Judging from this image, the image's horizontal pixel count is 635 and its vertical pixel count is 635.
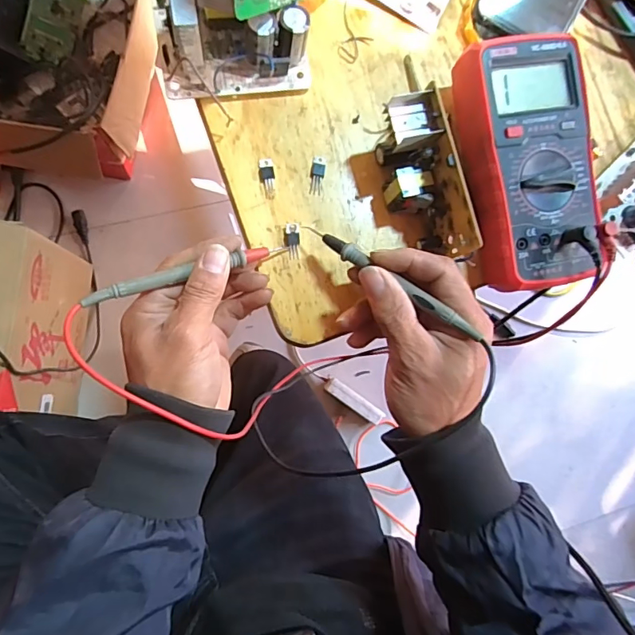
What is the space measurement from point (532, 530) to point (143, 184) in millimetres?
841

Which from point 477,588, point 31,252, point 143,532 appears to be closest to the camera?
point 143,532

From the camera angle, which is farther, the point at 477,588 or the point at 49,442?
the point at 49,442

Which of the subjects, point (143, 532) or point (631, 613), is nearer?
point (143, 532)

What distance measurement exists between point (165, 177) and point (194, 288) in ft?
2.190

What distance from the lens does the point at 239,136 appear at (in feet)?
1.189

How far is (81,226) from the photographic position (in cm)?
86.0

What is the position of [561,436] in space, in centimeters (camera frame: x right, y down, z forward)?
(49.9, 24.4, 97.4)

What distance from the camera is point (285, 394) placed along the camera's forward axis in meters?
0.671

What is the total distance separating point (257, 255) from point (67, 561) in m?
0.215

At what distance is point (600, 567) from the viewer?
94.7 cm

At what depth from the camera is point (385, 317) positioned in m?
0.306

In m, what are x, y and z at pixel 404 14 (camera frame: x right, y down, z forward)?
(0.070, -0.244, 0.384)

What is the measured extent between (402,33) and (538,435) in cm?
83.4

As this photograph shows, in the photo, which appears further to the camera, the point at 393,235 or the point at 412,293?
the point at 393,235

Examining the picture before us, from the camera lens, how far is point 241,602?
0.400 metres

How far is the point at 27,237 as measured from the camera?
1.907 feet

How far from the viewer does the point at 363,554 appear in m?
0.516

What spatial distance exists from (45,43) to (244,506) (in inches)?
32.73

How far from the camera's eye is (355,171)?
37.3 centimetres

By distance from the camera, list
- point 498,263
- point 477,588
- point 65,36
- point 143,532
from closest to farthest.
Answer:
point 143,532
point 477,588
point 498,263
point 65,36

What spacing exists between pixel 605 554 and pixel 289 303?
3.175 feet

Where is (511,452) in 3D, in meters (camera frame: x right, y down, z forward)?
(0.386, 0.269, 0.945)
